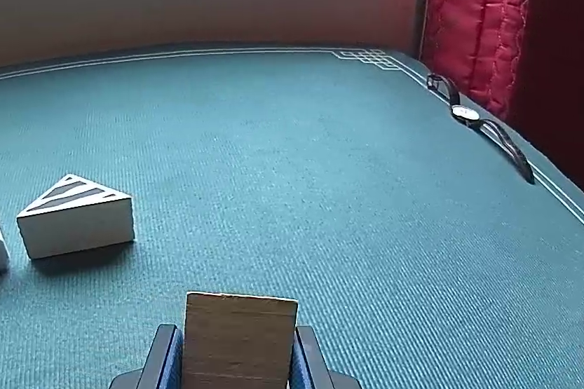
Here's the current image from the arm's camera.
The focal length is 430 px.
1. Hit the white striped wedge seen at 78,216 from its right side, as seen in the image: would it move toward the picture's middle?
No
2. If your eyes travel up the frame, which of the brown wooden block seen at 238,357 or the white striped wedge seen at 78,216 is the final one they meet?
The white striped wedge
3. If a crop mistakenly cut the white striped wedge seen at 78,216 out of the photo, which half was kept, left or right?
Right
